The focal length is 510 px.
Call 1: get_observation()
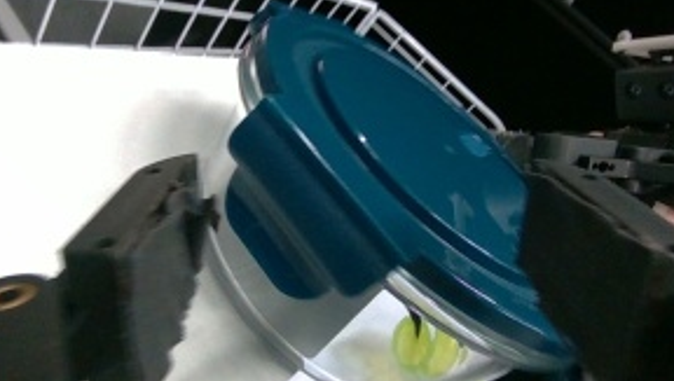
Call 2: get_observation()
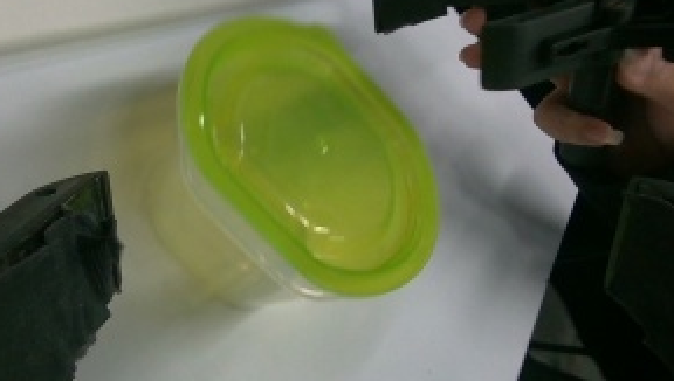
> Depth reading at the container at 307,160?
About 16.2 cm from the camera.
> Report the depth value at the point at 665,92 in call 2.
I'd say 26.3 cm.
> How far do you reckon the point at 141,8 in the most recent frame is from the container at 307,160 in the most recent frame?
roughly 11.4 cm
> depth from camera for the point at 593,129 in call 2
About 27.0 cm from the camera.
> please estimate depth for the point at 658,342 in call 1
I'd estimate 7.6 cm.
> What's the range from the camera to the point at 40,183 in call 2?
It's roughly 16.4 cm from the lens.
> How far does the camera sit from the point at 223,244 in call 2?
Looks like 19.9 cm.
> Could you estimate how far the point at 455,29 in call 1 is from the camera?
I'd say 120.7 cm.
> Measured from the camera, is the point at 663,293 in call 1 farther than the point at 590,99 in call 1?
no
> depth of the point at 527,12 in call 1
It's about 112.6 cm away.
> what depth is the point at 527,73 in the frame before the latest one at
Close to 114.6 cm.
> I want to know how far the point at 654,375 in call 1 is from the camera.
About 7.7 cm.
